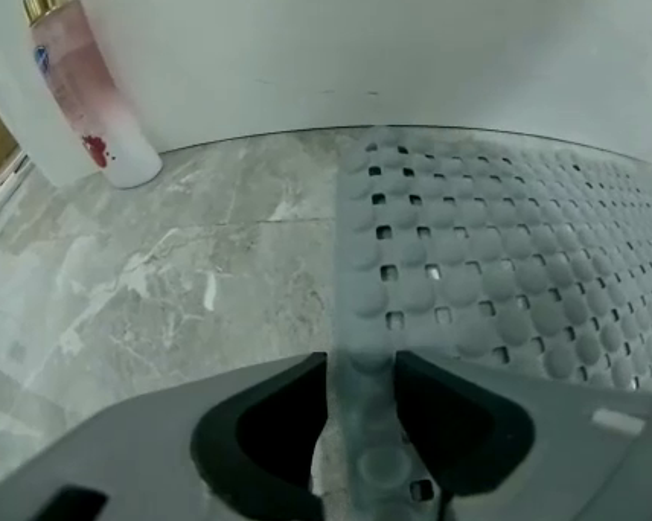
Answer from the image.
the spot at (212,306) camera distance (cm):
13.9
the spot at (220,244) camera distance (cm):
16.2
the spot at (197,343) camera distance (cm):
12.8
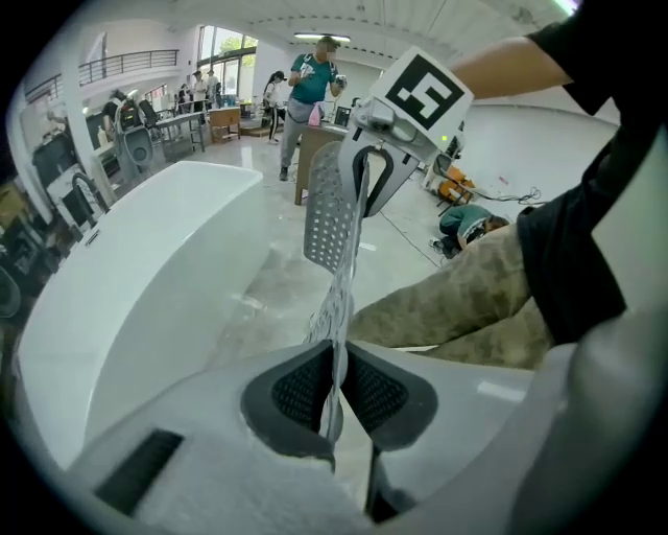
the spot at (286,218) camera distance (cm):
133.6
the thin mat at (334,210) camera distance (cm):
23.2
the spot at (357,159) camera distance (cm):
17.4
